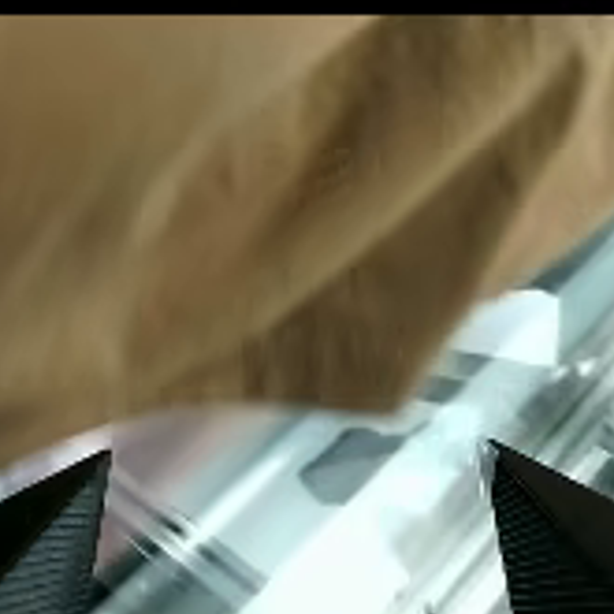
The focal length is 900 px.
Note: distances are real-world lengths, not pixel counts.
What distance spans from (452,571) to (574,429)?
3.78 inches

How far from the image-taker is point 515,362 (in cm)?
35.1

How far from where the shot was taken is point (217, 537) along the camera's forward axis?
0.243m

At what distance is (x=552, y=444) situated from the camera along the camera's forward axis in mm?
412

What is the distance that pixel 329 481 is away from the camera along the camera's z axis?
276mm

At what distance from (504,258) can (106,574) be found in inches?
6.14

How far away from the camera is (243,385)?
0.744 ft

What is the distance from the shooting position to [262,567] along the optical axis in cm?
26.5

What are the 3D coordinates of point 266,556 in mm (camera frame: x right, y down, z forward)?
(-12, 75, 264)

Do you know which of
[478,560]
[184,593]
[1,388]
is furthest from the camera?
[478,560]

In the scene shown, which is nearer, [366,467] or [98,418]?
[98,418]

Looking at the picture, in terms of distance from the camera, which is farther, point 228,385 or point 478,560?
point 478,560

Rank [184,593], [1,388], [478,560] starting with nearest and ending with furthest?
1. [1,388]
2. [184,593]
3. [478,560]

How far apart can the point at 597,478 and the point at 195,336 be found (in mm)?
289

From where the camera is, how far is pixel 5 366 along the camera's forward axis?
170 mm

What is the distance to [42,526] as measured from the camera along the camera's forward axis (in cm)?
9.8

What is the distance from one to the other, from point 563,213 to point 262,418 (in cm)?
14.1

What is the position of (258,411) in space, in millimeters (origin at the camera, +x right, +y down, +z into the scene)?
(-13, 28, 236)

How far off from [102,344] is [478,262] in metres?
0.132

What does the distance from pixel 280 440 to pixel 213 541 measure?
3.3cm

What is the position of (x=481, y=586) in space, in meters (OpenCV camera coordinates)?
(0.075, 0.120, 0.382)

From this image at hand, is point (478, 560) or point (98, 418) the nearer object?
point (98, 418)

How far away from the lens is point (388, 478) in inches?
12.02
